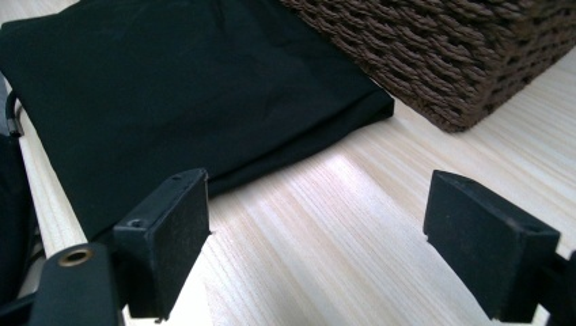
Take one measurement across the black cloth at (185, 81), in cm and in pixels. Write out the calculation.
True span ≈ 20.7 cm
Edge pixels: (40, 134), (317, 34)
Span in pixels = √((317 - 40)² + (134 - 34)²) = 294 px
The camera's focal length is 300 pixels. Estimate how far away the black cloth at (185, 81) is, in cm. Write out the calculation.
Depth = focal length · true span / span in pixels = 300 · 20.7 / 294 = 21.1 cm
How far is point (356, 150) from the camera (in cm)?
19.4
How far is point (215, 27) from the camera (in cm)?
22.5
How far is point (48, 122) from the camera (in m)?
0.188
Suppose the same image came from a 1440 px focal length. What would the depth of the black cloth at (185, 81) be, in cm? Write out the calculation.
Depth = focal length · true span / span in pixels = 1440 · 20.7 / 294 = 101.4 cm
